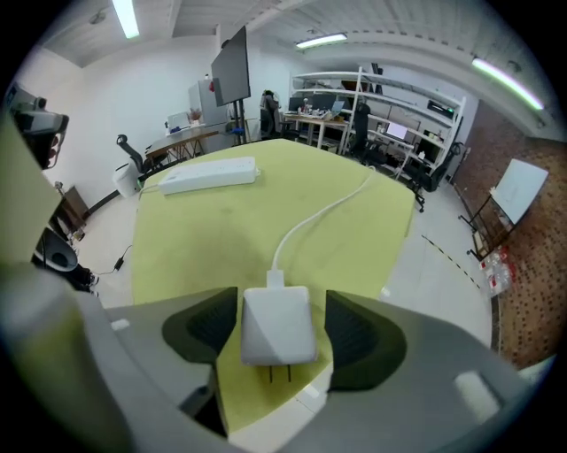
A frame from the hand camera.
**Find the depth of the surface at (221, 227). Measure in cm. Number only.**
18.1

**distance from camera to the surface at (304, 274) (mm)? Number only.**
141

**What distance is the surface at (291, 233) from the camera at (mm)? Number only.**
176

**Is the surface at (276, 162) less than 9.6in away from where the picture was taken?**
no

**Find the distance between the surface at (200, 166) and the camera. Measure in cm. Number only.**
26.0

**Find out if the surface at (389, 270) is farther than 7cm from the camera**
yes

